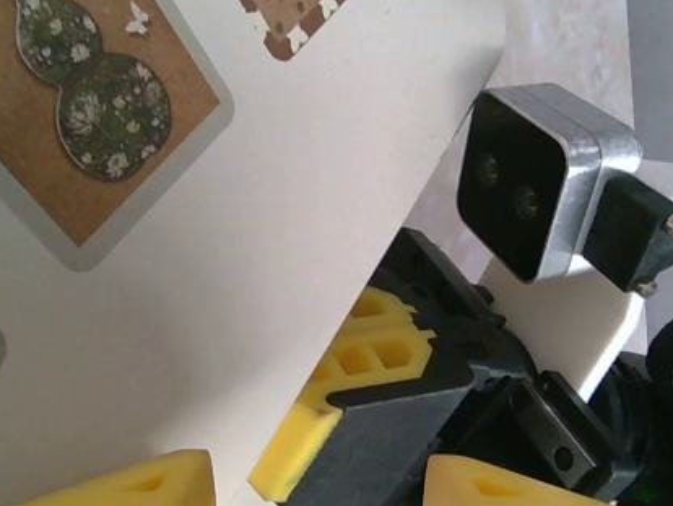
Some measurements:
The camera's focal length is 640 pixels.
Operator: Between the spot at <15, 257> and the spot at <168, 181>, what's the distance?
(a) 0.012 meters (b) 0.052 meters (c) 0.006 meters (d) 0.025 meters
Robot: d
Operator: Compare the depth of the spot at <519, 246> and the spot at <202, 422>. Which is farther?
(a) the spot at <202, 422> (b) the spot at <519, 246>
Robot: b
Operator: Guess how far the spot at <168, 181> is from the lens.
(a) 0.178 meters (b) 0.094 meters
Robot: b
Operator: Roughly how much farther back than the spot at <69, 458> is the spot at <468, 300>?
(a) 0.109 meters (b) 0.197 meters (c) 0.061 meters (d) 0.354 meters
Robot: a
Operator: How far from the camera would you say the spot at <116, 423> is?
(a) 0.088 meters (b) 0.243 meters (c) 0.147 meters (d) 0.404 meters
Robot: a
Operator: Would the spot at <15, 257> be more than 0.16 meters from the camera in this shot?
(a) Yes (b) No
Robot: b
